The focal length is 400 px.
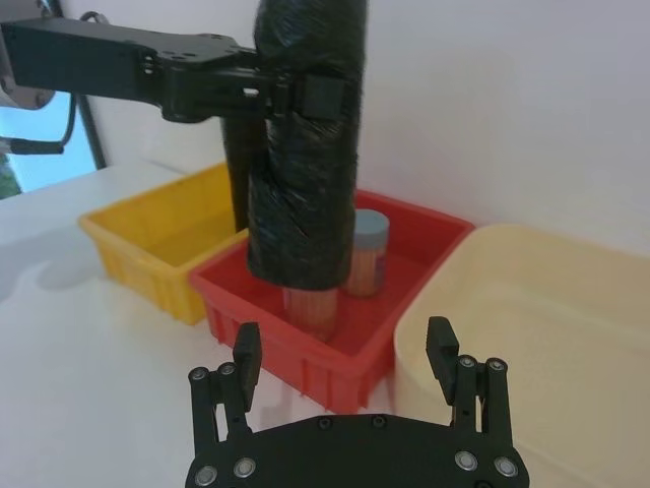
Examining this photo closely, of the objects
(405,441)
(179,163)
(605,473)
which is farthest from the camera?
(179,163)

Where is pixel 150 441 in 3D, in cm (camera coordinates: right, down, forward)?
(-12.2, 14.1, 28.2)

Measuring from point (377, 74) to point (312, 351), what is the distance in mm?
307

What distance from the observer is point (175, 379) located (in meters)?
0.326

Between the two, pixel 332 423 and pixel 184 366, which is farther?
pixel 184 366

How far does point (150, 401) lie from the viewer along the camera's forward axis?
311 millimetres

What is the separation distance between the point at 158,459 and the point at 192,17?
1.759 ft

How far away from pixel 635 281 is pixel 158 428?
0.402 m

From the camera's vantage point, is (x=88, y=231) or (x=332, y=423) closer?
(x=332, y=423)

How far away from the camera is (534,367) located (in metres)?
0.316

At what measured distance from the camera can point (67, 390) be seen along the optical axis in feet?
1.061

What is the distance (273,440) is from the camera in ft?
0.355

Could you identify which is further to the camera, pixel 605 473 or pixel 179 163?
pixel 179 163

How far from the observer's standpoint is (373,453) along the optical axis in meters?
0.103

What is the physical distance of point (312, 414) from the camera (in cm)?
28.9

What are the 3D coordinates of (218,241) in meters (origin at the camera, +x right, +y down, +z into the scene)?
(-0.128, -0.004, 0.501)

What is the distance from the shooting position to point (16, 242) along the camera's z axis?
1.666ft

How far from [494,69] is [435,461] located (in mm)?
343

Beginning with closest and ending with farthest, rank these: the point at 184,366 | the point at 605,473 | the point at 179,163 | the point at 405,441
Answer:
the point at 405,441, the point at 605,473, the point at 184,366, the point at 179,163

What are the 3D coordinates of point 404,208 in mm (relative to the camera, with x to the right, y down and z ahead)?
(92, -39, 445)

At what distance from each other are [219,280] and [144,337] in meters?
0.091

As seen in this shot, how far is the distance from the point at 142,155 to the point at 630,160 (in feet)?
2.431

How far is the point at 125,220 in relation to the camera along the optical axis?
0.457m
